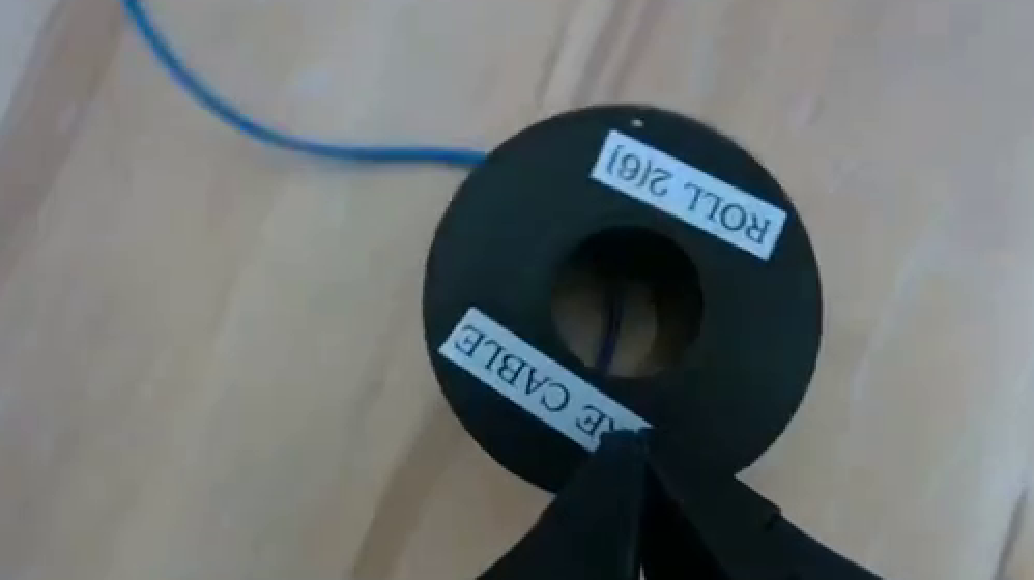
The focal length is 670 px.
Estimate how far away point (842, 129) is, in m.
0.16
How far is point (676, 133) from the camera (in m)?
0.11
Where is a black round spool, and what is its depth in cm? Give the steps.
Pixel: (531, 208)
Opposite edges: (423, 312), (817, 276)
Span in pixels = √((817 − 423)² + (312 − 276)²) = 396 px
Actual span ≈ 6.7 cm
Depth = focal length × actual span ÷ span in pixels = 670 × 6.7 ÷ 396 = 11.3 cm
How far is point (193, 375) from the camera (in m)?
0.14
